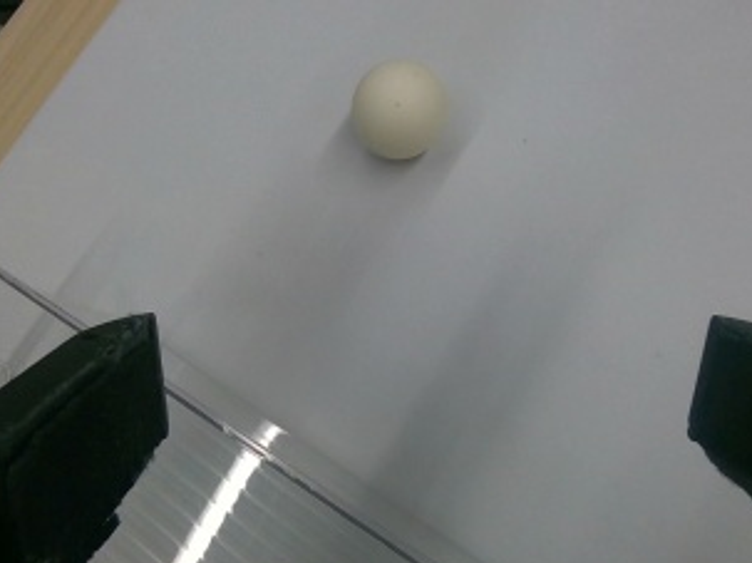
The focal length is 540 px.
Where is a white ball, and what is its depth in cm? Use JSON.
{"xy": [400, 107], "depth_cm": 21.6}
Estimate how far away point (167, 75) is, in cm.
28.6
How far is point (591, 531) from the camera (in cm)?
19.5
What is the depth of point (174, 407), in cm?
23.6
